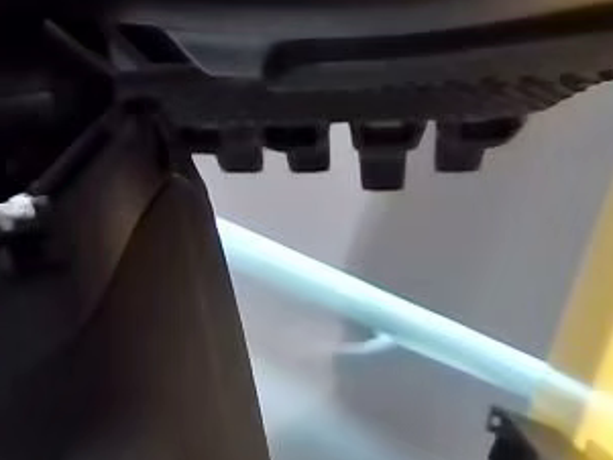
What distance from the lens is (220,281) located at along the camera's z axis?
0.262 ft

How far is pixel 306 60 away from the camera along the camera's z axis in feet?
0.207

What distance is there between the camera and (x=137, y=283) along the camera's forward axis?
62 mm

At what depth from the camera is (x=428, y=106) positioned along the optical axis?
0.075 meters

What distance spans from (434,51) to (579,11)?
1.3 centimetres

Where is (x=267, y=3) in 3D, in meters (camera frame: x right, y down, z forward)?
(-0.003, -0.020, 0.054)

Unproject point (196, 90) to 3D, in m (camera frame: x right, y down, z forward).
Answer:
(-0.013, -0.016, 0.070)

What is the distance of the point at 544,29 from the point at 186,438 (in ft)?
0.185

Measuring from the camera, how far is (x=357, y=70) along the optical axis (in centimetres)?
6.6

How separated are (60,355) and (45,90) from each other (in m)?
0.024

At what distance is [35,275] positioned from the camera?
51 mm

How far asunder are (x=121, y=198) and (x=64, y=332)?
0.014 meters

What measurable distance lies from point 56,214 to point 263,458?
51 millimetres

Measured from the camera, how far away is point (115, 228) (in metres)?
0.059

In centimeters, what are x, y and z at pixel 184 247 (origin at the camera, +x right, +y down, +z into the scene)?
(-1.4, 0.2, 7.1)

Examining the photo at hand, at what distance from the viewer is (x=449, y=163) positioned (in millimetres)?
100

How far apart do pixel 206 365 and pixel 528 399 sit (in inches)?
7.41

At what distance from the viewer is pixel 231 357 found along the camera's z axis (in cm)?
8.0
